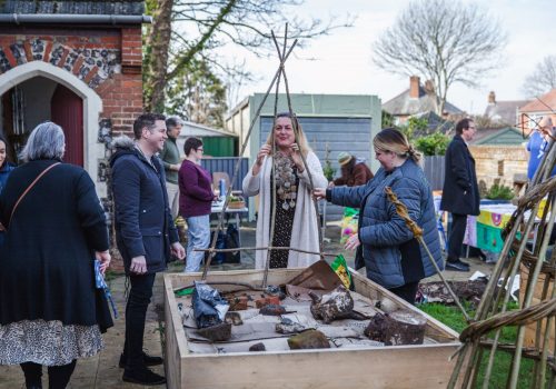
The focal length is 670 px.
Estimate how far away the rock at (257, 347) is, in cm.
298.0
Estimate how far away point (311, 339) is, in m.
2.959
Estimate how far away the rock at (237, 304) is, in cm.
385.0
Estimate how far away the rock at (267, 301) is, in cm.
391.0
